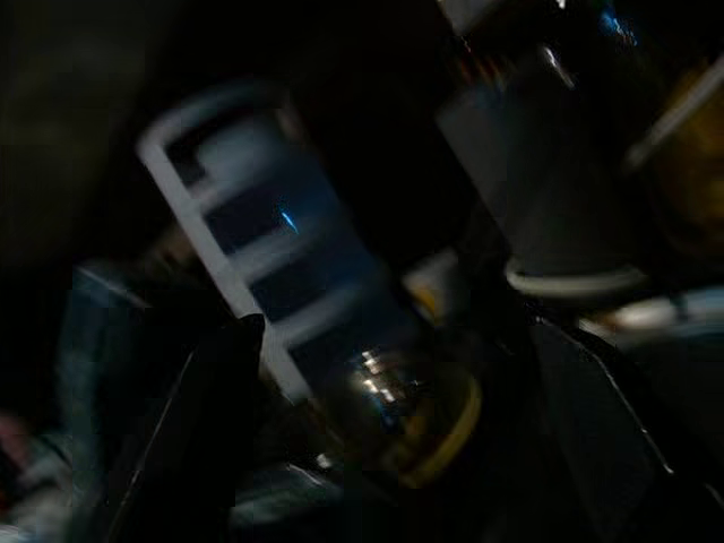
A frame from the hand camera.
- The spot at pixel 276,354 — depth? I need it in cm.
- 59.3 centimetres.
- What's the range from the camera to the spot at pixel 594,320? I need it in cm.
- 45.0 centimetres.
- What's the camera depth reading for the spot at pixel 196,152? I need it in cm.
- 57.5 centimetres.
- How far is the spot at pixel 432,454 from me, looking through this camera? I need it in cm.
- 32.6 centimetres.
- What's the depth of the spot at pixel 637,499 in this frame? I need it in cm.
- 6.7 centimetres.
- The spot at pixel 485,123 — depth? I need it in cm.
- 41.6 centimetres.
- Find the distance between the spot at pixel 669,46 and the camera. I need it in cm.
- 37.8 centimetres.
